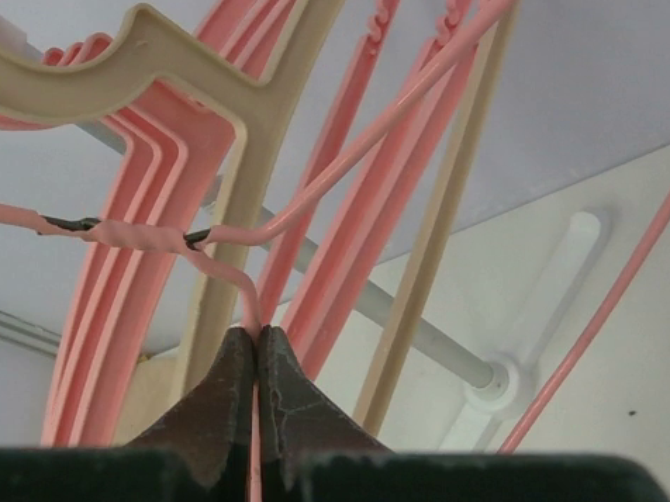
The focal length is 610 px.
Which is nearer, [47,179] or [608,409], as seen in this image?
[608,409]

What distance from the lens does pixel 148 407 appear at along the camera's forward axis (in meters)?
0.90

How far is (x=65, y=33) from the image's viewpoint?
0.48 meters

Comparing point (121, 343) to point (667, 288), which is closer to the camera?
point (121, 343)

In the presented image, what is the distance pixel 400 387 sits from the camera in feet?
2.18

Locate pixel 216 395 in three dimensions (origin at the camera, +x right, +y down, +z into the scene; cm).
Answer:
(-1.9, 2.3, 9.6)

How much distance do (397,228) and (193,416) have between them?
2.072ft

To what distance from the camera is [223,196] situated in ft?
0.69

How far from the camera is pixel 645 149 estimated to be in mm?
609

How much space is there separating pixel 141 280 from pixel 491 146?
1.487 ft

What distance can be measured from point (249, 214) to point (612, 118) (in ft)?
1.53

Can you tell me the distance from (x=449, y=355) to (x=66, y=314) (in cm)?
62.5

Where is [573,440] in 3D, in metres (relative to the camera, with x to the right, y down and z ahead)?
(0.198, 0.160, 0.531)

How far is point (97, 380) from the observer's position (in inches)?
8.75

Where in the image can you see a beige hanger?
(28, 90)

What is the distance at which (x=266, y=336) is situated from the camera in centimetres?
13.2

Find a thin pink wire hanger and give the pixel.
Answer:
(134, 235)

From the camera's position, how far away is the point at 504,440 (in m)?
0.56

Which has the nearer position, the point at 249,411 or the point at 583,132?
the point at 249,411
